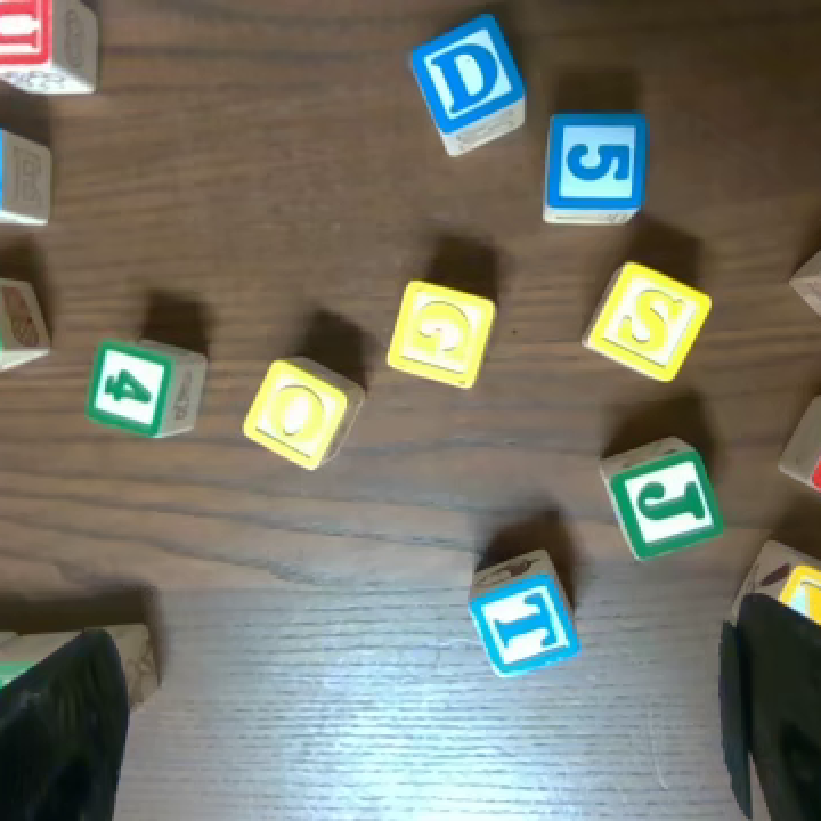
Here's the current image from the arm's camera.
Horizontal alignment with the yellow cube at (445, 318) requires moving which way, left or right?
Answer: Right, I think.
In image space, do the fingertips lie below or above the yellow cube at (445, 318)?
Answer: In the shot, the fingertips are below the yellow cube at (445, 318).
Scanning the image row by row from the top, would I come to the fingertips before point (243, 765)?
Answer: Yes.
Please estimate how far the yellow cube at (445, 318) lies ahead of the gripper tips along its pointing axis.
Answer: Something like 0.16 metres.
